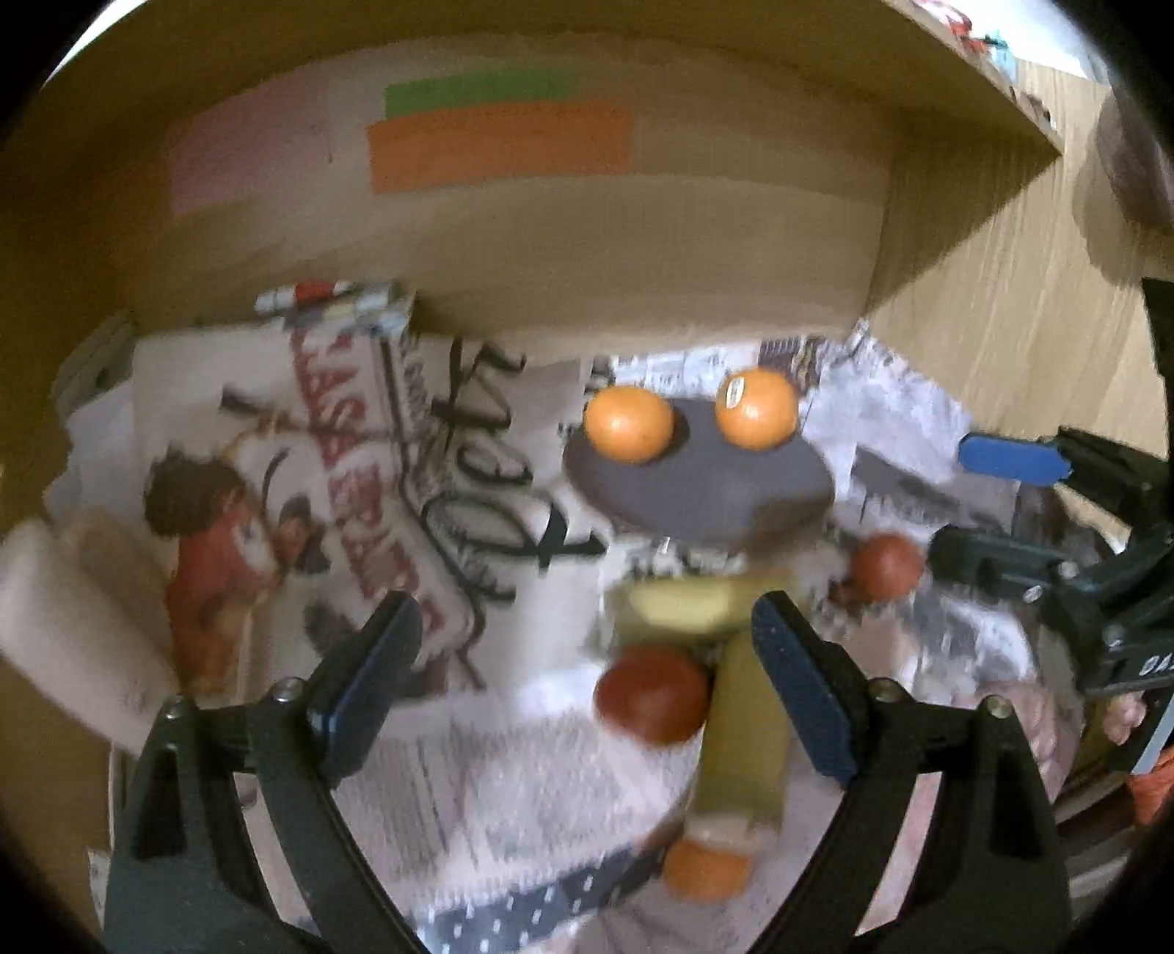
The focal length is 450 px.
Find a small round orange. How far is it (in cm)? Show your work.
Position in the image: (625, 422)
Edge pixels: (584, 424), (673, 424)
Size in the image = 673 − 584 = 89 px
Actual size ≈ 6.3 cm
Distance from the camera = focal length × actual size / size in the image = 450 × 6.3 / 89 = 31.9 cm
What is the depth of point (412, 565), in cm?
25.5
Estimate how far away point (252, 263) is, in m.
0.255
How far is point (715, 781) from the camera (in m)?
0.124
